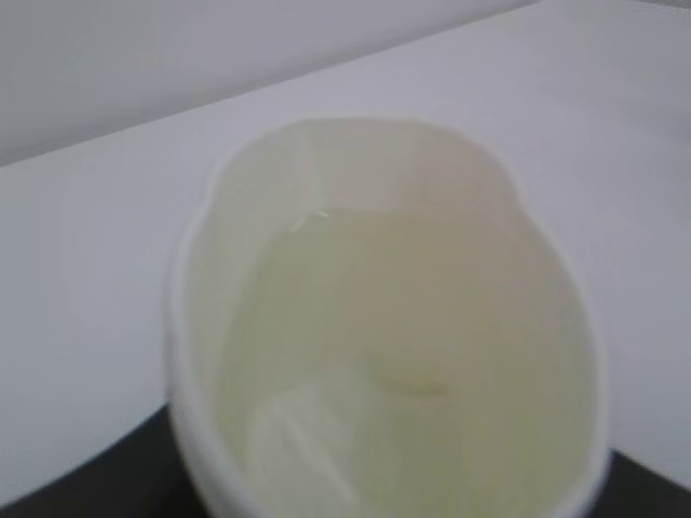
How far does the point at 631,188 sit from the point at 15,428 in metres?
0.281

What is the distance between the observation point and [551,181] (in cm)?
27.8

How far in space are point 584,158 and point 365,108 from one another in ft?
0.469

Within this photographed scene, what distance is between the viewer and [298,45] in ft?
1.355

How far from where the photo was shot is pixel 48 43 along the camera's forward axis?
29.6 cm

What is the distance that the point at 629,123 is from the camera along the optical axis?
0.337 metres

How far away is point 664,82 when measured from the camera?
398 millimetres

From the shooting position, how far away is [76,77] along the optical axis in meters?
0.315

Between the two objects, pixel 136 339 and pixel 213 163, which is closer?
pixel 136 339

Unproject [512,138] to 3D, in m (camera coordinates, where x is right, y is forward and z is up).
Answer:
(0.101, 0.322, 0.062)

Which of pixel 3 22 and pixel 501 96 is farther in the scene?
pixel 501 96

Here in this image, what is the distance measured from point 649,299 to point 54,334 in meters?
0.220

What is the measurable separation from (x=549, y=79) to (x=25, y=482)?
1.320 feet

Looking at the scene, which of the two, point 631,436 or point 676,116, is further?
point 676,116

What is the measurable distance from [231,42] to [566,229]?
0.258 metres

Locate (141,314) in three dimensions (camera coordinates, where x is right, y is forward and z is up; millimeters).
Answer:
(-76, 200, -27)

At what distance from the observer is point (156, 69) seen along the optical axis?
345 millimetres

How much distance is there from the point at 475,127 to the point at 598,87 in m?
0.122

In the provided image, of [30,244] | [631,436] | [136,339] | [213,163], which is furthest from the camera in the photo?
[213,163]

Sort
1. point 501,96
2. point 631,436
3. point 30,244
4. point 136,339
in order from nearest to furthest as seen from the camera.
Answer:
point 631,436
point 136,339
point 30,244
point 501,96

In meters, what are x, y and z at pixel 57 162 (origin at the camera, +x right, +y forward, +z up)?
(-0.162, 0.301, 0.044)

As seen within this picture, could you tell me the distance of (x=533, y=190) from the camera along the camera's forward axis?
0.889 feet

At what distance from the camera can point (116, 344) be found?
0.614ft
